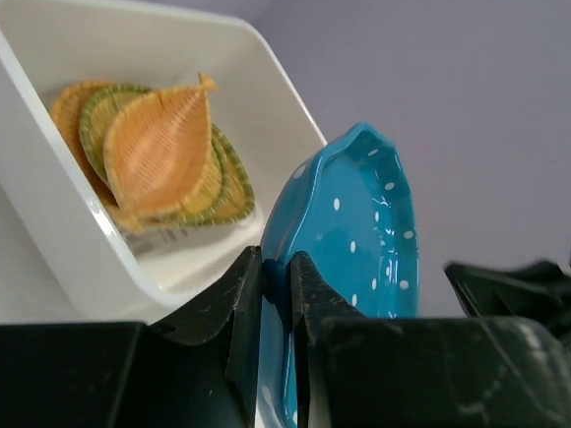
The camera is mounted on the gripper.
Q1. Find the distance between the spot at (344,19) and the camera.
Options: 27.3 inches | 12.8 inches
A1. 27.3 inches

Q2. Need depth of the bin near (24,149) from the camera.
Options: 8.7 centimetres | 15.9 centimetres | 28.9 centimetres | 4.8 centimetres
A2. 28.9 centimetres

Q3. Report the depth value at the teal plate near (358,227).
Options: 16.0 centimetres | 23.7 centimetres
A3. 23.7 centimetres

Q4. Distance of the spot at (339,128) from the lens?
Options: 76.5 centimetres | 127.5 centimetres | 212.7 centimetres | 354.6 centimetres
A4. 76.5 centimetres

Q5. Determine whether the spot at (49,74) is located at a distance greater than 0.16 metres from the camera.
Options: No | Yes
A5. Yes

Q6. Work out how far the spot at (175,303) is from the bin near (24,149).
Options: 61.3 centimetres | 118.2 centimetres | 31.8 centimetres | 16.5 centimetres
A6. 16.5 centimetres

